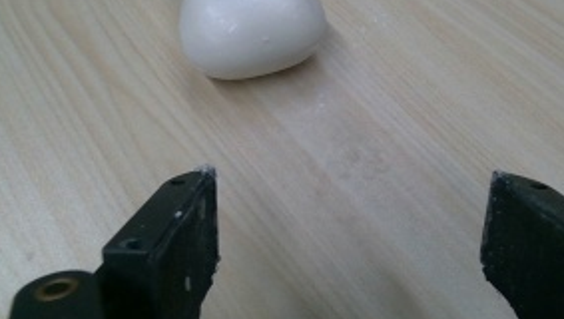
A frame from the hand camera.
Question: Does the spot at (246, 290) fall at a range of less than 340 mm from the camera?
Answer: Yes.

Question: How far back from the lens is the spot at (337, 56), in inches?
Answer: 6.8 in.

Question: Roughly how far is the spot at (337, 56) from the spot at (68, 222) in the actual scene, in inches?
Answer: 4.5 in.

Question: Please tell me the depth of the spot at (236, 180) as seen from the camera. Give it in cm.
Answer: 15.2 cm.

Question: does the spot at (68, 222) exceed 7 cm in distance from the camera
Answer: Yes.

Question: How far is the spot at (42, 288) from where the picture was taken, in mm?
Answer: 66 mm.

